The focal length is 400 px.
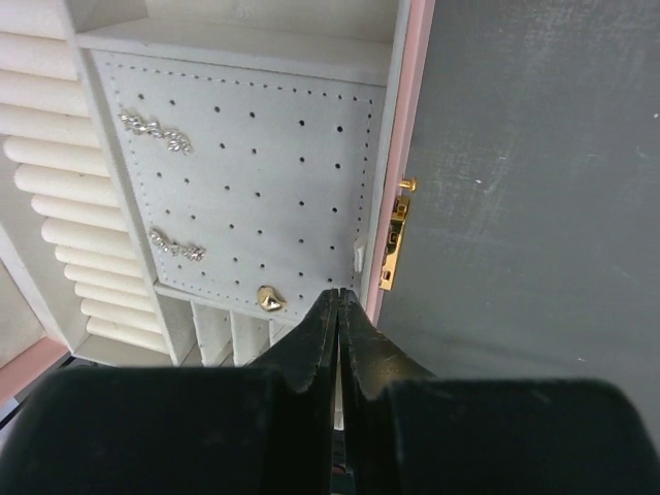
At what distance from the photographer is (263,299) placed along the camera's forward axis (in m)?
0.169

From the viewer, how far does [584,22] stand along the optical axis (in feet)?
0.494

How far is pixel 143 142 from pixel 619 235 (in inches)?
8.57

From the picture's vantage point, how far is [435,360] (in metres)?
0.285

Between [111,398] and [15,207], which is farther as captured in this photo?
[15,207]

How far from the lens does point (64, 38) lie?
0.437 ft

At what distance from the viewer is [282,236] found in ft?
0.489

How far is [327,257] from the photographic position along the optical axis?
0.148m

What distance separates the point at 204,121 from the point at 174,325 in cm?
12.1

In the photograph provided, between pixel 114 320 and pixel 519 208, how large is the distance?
8.97 inches

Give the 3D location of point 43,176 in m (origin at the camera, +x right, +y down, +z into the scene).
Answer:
(-0.127, -0.031, 0.174)

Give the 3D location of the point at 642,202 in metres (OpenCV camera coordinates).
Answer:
(0.143, -0.021, 0.185)

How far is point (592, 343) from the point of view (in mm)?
242

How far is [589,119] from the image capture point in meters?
0.170

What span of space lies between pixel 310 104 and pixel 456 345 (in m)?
0.208

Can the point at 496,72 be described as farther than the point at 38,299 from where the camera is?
No

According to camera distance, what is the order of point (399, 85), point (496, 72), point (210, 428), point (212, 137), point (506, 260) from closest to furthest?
point (210, 428), point (399, 85), point (212, 137), point (496, 72), point (506, 260)
